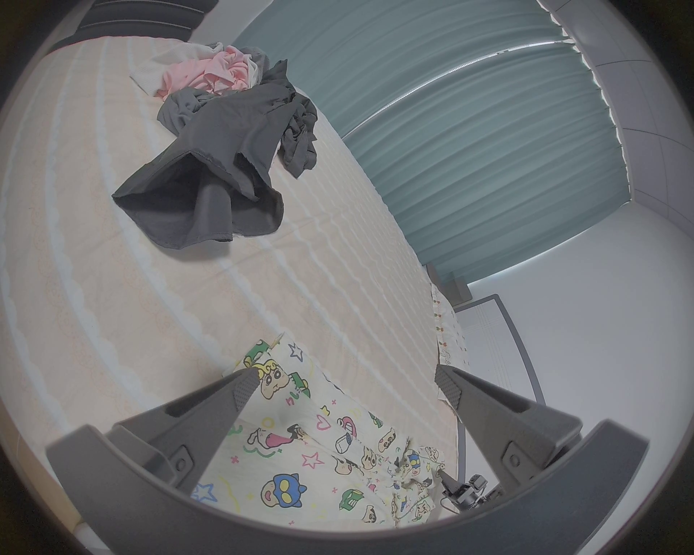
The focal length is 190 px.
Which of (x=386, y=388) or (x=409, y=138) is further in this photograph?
(x=409, y=138)

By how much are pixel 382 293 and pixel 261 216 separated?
37.5 centimetres

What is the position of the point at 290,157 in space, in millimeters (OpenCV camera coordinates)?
(-123, -269, 367)

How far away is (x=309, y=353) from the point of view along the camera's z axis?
0.249 metres

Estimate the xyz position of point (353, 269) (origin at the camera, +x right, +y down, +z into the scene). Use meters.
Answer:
(0.019, -0.019, 0.448)

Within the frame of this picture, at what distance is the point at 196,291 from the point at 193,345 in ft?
0.178

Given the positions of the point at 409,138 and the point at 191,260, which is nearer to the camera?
the point at 191,260

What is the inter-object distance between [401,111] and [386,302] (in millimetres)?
1397

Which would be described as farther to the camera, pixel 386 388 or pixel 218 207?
pixel 386 388

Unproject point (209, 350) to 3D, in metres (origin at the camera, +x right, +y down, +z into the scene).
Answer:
(-0.131, 0.070, 0.150)

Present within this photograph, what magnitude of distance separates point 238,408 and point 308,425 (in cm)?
13.4

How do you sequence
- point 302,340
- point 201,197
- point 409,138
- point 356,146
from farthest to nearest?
1. point 356,146
2. point 409,138
3. point 302,340
4. point 201,197

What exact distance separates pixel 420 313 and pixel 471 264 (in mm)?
1160

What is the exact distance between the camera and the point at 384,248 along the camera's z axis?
726mm

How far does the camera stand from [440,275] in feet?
5.593

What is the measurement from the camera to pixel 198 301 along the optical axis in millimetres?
160

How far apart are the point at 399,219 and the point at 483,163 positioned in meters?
0.812

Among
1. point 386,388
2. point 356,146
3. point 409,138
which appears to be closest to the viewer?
point 386,388

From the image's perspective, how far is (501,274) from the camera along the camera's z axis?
56.01 inches

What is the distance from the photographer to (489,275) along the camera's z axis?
1511 mm

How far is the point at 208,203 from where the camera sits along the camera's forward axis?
15.8 cm

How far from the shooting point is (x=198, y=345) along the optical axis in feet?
0.469

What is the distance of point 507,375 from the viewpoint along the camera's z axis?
778 millimetres
